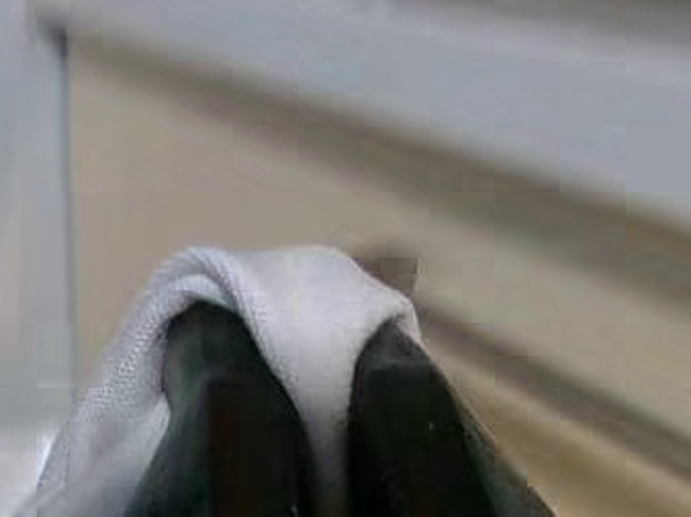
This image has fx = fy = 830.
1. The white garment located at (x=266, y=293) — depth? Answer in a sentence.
That's 8.5 centimetres.
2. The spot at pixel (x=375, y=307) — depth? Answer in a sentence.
That's 8.8 centimetres.
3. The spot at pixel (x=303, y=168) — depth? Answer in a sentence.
That's 27.3 centimetres.
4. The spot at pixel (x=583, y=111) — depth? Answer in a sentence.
That's 19.1 centimetres.
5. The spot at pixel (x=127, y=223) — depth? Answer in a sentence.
That's 37.2 centimetres.
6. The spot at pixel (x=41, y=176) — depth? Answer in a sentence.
That's 41.8 centimetres.
